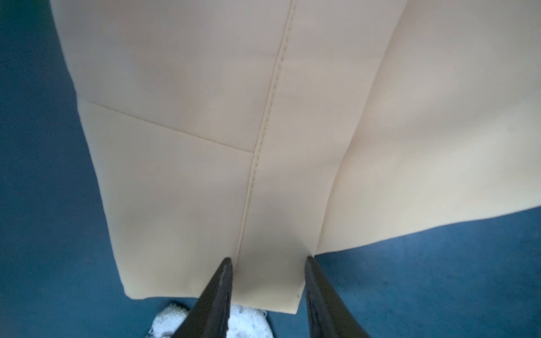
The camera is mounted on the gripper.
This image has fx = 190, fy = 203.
**The surface at (119, 259) and the surface at (363, 41): which is further from the camera? Answer in JSON.**
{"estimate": "surface at (119, 259)"}

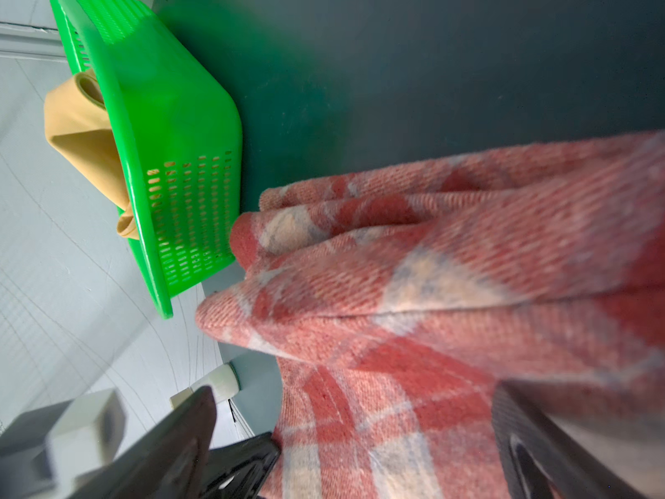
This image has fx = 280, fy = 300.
**The surface at (333, 382) and the surface at (560, 483): which is further from the camera? Answer in JSON.**
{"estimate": "surface at (333, 382)"}

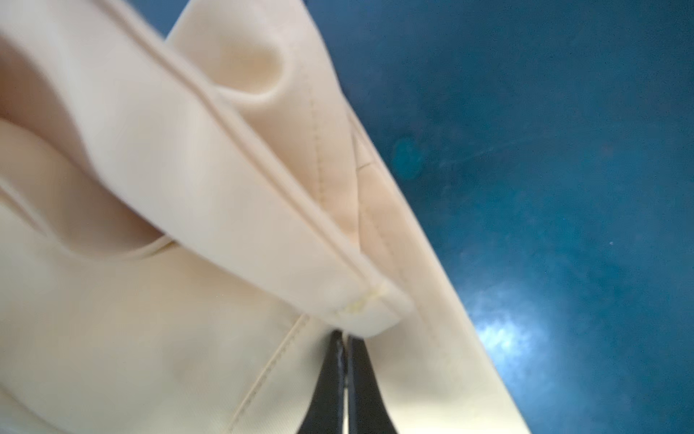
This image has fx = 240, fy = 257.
**The surface at (372, 186) and the surface at (378, 408): which is further from the camera? Answer in JSON.**
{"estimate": "surface at (372, 186)"}

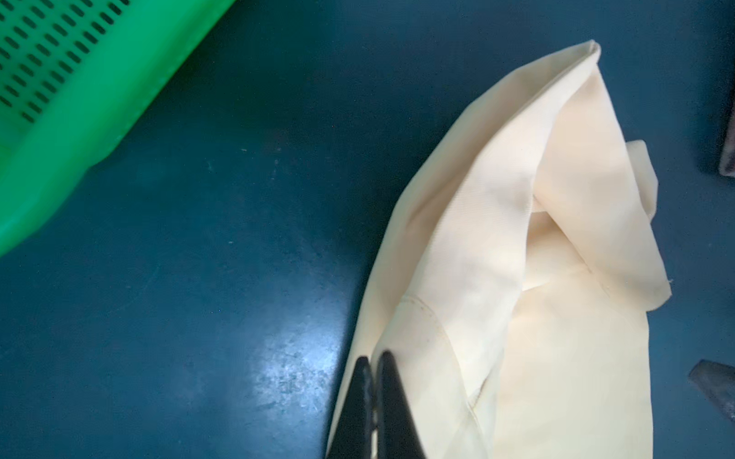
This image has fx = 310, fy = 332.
**The surface at (408, 157) and the surface at (443, 446): which is further from the camera? Answer in JSON.**
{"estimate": "surface at (408, 157)"}

